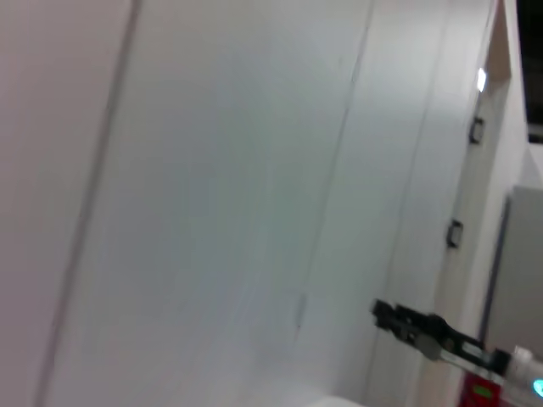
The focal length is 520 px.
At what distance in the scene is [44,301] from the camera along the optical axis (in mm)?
377

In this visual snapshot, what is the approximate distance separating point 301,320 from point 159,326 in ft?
0.89

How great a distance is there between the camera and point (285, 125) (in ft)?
1.89

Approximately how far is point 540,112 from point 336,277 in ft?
8.62

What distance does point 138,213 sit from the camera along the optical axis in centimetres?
42.6

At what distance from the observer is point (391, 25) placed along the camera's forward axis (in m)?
0.77

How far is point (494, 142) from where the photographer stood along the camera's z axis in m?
1.42

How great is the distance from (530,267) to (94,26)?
1.64 meters

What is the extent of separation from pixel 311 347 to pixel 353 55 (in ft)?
1.34

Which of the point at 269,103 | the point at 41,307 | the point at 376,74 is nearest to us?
the point at 41,307

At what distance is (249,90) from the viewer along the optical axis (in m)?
0.51

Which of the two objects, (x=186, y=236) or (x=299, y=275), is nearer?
(x=186, y=236)

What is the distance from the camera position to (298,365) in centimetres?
71.5

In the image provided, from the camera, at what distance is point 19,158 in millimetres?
341

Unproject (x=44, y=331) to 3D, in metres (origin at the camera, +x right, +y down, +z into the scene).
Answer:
(-0.162, 0.092, 0.382)

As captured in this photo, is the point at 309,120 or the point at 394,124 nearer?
the point at 309,120

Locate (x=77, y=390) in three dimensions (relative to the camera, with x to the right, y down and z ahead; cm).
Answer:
(-14.9, 14.6, 41.3)

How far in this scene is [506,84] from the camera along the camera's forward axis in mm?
1424

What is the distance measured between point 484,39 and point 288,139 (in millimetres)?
816

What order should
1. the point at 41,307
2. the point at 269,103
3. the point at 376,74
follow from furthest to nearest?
the point at 376,74 → the point at 269,103 → the point at 41,307

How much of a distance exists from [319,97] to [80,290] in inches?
14.40

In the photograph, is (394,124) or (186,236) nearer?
(186,236)

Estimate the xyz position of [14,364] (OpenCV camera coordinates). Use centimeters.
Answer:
(-17.6, 11.1, 36.5)
